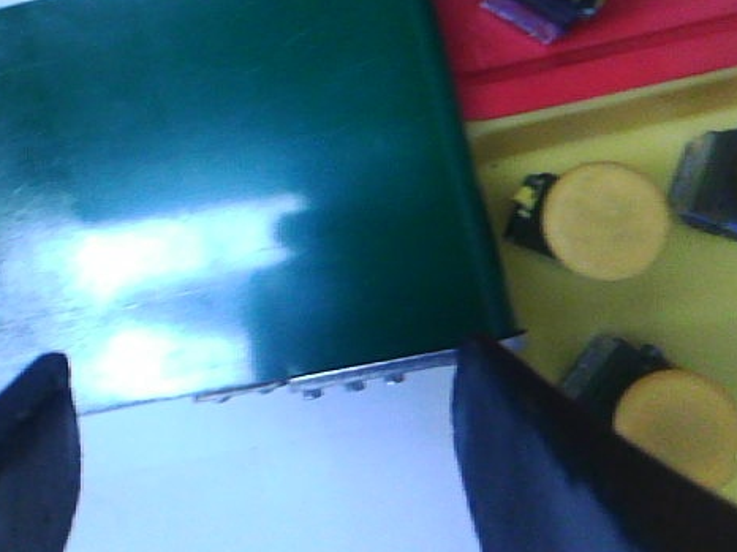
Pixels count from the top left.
Q: Measured from the camera's view, what's the offset of the red plastic tray seen at [688, 11] from the yellow plastic tray seen at [698, 304] in left/right, up/down and forward/back? Use mm.
A: left by 2 mm, up by 118 mm and forward by 4 mm
Q: In the camera view, which horizontal direction from the yellow button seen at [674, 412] is the gripper in?
A: left
Q: To get to the red plastic tray seen at [688, 11], does the yellow button need to travel up or down in the frame?
A: up
